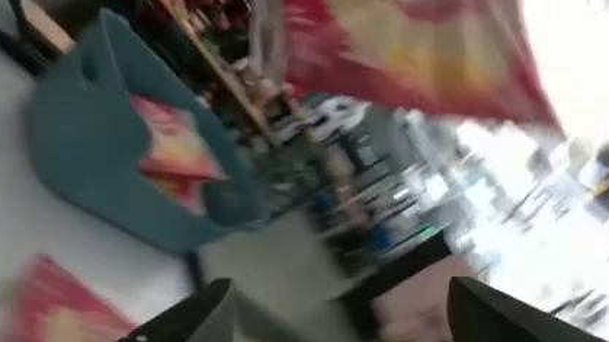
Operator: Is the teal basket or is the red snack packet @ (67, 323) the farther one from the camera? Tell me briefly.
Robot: The teal basket is the more distant one.
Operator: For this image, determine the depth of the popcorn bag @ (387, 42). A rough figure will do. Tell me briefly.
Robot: It's 23 centimeters away.
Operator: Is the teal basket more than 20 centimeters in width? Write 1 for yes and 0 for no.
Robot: 1
